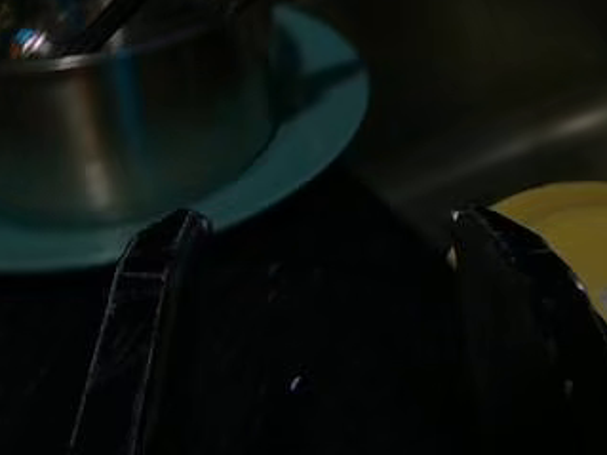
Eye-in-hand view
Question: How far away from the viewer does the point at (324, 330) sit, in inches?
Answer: Maybe 8.6 in.

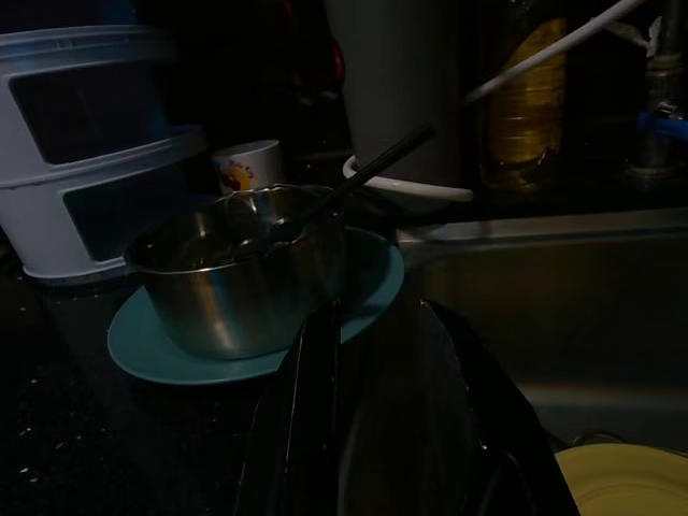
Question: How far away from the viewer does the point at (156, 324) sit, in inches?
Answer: Maybe 12.4 in.

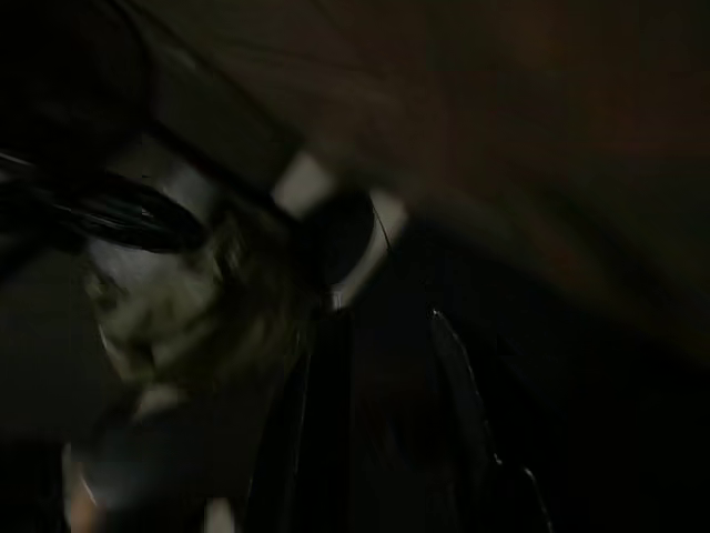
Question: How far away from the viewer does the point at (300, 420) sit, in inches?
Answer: Maybe 2.8 in.

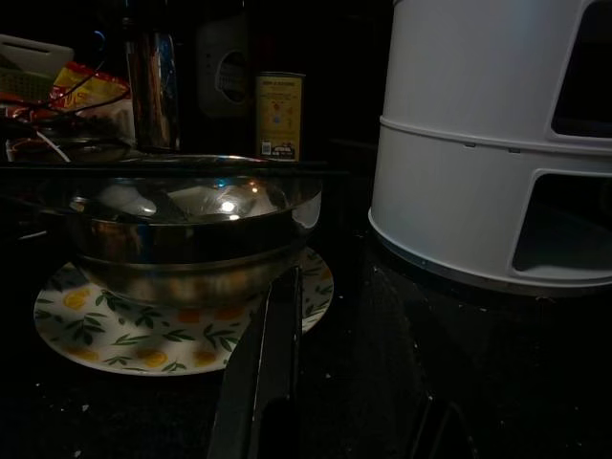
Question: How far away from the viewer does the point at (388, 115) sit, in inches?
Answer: Maybe 13.8 in.

